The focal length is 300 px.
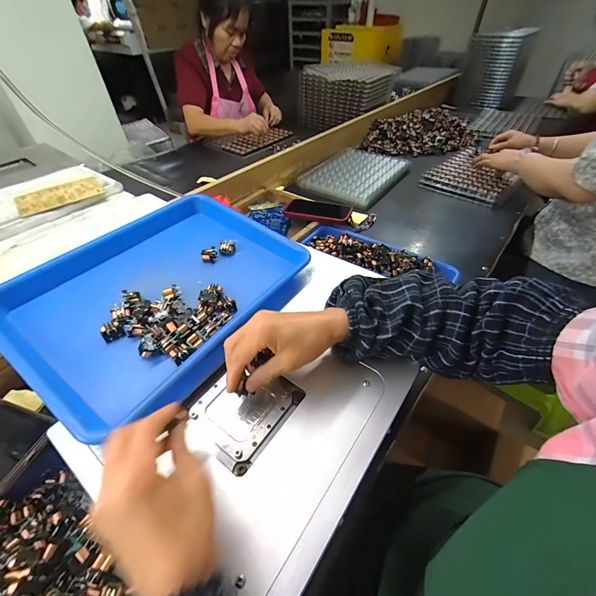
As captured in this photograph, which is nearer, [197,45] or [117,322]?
[117,322]

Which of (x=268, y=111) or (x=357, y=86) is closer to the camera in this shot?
(x=357, y=86)

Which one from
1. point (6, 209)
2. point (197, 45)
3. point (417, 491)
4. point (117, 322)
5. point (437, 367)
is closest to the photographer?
point (437, 367)

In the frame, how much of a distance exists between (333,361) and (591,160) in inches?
27.74

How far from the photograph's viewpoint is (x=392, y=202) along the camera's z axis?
852mm

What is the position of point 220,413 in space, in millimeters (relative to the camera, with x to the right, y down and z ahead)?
(-78, 116, 297)

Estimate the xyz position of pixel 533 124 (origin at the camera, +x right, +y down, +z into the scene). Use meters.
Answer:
(1.074, -0.790, 1.355)

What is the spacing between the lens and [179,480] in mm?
189

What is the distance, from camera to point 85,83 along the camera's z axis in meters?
1.446

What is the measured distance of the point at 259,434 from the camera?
0.914ft

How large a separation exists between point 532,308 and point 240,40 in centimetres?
142.0

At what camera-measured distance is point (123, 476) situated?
174 millimetres

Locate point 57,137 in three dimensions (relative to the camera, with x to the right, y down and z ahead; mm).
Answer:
(-1190, -796, 1470)

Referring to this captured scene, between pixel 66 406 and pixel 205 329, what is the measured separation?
0.142m

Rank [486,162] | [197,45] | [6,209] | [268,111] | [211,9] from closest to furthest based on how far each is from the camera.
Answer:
1. [6,209]
2. [486,162]
3. [211,9]
4. [197,45]
5. [268,111]

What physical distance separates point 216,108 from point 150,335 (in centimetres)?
127.2

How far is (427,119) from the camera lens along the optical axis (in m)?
1.196

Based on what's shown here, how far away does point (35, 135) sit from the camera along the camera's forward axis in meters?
1.425

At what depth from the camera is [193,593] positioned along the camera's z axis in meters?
0.158

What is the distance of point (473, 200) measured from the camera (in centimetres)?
84.5

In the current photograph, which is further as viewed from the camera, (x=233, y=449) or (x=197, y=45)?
(x=197, y=45)

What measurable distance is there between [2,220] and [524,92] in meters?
2.454

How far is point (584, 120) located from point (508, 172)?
0.788 m
